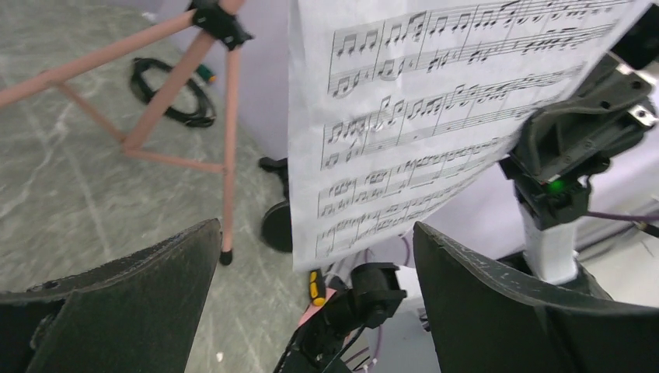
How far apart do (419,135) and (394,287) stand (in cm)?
38.3

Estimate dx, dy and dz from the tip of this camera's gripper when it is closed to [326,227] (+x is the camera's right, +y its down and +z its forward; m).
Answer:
(0.005, 0.006, 0.056)

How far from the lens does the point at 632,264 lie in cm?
83.1

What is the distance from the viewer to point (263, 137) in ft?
2.734

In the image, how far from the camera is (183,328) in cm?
11.3

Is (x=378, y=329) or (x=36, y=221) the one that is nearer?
(x=36, y=221)

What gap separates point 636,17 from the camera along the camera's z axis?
186mm

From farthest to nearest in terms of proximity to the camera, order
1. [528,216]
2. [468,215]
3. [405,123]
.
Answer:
[468,215], [528,216], [405,123]

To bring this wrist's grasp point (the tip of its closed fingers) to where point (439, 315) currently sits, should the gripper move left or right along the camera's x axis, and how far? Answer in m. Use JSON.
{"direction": "right", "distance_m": 0.044}

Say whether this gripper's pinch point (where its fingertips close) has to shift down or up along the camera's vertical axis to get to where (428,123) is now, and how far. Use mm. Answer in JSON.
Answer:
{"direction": "up", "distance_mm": 51}

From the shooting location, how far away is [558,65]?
7.32 inches

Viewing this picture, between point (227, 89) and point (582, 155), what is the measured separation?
35.1cm

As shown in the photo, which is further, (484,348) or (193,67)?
(193,67)

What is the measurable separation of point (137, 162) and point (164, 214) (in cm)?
9.2

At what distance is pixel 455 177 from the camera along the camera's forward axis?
0.235m

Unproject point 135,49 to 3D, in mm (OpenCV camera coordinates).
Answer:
(-190, -137, 326)

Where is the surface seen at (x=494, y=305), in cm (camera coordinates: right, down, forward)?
(3.8, 2.7, 7.6)

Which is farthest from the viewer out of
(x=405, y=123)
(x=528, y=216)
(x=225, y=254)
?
(x=225, y=254)

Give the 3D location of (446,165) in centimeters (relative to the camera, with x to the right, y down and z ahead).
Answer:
(7.6, -1.5, 21.5)

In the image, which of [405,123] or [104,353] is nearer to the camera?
[104,353]

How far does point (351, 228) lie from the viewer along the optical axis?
0.729 ft

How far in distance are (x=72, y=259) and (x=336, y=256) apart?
30.4 centimetres

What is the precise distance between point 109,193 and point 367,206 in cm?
38.3

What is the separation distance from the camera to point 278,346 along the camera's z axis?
1.584ft

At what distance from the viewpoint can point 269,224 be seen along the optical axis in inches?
22.35

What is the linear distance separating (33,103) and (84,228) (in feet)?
0.629

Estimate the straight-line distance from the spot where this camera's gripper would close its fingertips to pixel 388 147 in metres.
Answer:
0.059
